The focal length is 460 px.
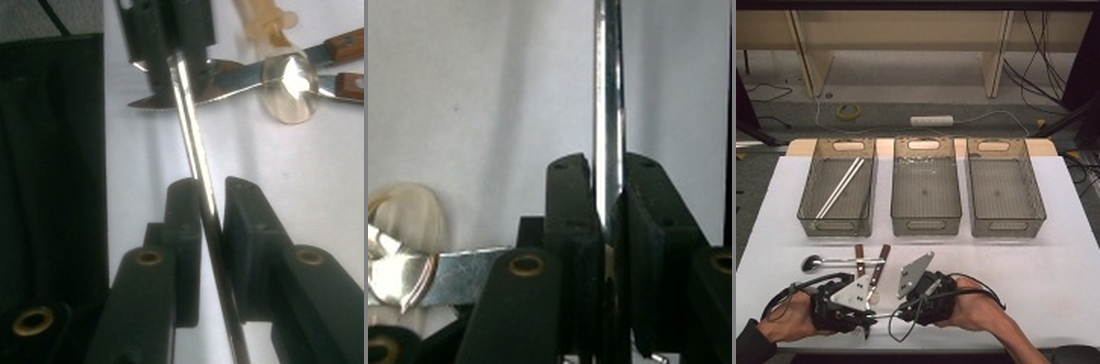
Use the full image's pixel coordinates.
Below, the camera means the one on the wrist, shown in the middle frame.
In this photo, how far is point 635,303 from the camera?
0.083 metres

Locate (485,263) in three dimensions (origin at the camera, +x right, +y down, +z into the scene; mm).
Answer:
(-18, 23, 133)

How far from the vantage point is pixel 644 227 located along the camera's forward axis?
0.080 meters

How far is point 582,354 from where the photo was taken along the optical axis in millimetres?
81

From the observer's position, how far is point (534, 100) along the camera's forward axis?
0.150 m

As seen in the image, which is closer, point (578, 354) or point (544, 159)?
point (578, 354)

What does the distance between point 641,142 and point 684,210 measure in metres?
0.067

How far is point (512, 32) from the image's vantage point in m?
0.156

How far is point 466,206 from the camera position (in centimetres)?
14.2

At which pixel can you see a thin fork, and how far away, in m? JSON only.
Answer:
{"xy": [606, 64], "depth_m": 0.096}

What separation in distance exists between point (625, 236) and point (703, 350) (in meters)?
0.027

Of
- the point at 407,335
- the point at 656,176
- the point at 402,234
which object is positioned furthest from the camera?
the point at 402,234

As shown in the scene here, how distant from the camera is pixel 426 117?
149 mm

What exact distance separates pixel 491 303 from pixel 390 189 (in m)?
0.091

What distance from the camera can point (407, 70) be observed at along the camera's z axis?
0.503 ft

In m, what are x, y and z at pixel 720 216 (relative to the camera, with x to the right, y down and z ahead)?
(0.052, 0.011, 0.140)

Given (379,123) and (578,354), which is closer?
(578,354)

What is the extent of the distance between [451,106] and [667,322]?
10.1 centimetres
